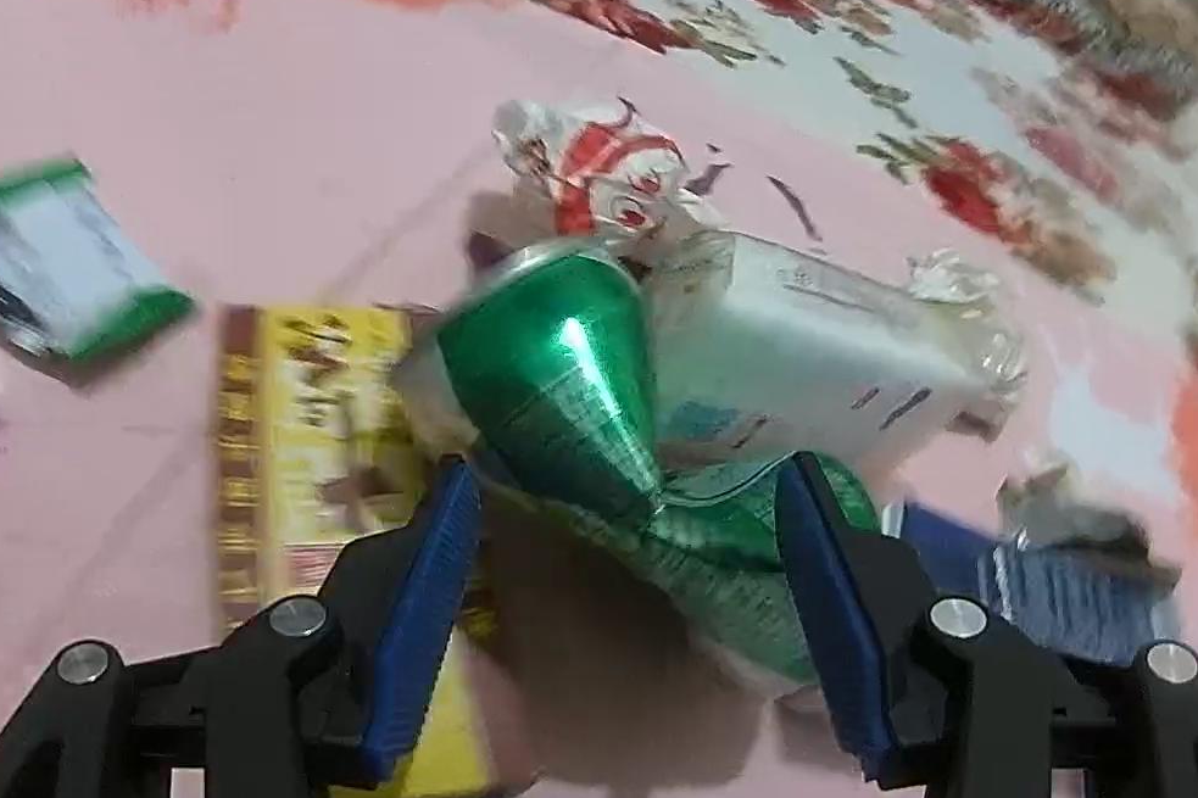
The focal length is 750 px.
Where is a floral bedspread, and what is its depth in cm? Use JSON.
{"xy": [881, 56], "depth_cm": 76.9}
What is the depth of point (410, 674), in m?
0.07
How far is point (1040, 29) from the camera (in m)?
1.16
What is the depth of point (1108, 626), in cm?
16.0
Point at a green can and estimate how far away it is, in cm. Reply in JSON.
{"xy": [536, 375], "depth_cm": 12.3}
